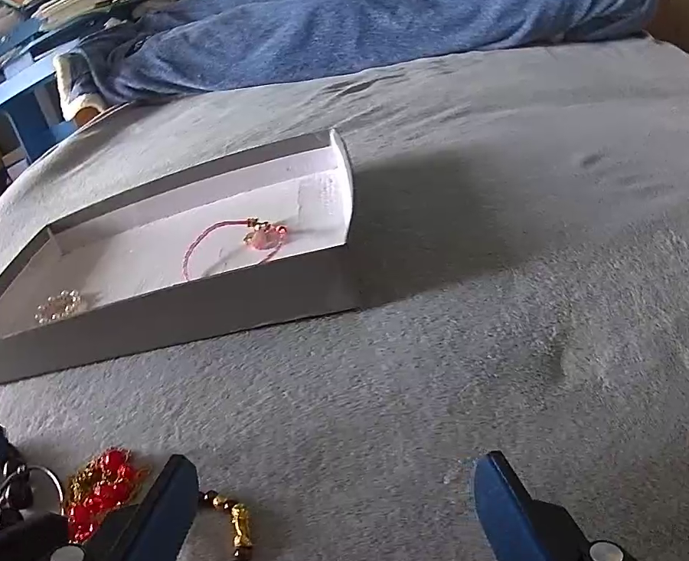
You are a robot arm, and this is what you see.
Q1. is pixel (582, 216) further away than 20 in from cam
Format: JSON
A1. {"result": false}

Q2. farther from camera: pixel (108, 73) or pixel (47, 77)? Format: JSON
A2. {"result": "pixel (47, 77)"}

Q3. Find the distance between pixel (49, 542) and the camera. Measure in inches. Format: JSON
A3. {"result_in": 4.4}

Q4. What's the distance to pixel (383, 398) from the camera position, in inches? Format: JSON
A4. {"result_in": 7.2}

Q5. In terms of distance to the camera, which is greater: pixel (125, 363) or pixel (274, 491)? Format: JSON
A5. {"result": "pixel (125, 363)"}

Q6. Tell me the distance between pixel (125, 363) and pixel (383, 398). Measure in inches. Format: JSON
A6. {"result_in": 5.9}

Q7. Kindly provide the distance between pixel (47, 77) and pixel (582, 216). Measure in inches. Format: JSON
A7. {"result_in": 66.5}

